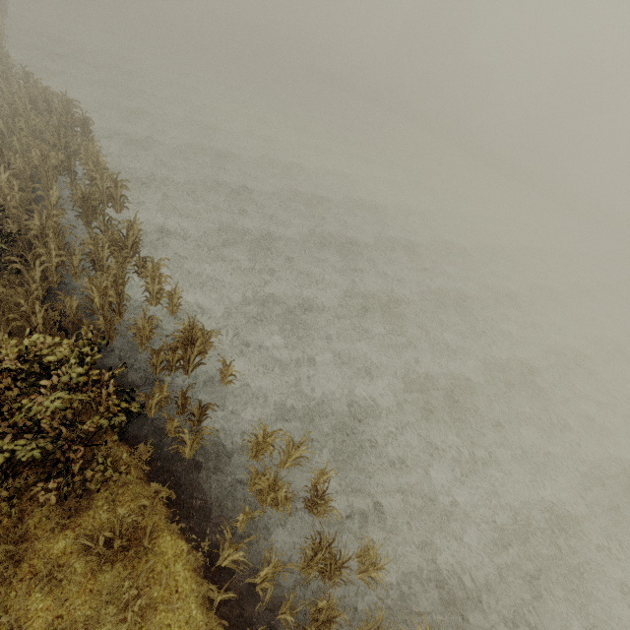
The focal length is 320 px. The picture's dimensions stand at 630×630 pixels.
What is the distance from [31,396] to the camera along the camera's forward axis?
5473 millimetres

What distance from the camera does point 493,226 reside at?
2988cm

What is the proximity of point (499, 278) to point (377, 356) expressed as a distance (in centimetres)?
1438

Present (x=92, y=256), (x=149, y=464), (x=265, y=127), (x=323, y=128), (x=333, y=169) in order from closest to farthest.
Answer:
1. (x=149, y=464)
2. (x=92, y=256)
3. (x=333, y=169)
4. (x=265, y=127)
5. (x=323, y=128)

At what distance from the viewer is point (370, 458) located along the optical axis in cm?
961

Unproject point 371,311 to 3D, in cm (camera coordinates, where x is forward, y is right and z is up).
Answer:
(1470, 264, 16)

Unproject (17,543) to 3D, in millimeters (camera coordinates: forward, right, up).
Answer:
(6004, -5676, -4362)

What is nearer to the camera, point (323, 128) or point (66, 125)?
point (66, 125)

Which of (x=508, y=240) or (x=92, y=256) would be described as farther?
(x=508, y=240)

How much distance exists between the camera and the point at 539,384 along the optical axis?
1484 cm

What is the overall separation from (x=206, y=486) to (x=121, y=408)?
3.00m

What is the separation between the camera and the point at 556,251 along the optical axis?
3020 centimetres

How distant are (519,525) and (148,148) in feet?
82.9

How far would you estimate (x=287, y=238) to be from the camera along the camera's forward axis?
1684cm

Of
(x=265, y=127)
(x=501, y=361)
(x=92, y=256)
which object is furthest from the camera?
(x=265, y=127)

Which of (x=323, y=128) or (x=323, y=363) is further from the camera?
(x=323, y=128)

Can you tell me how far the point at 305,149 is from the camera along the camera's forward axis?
1146 inches

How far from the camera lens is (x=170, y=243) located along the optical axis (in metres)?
13.7

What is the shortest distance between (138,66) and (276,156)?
1903cm

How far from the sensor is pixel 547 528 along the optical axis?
9820 millimetres
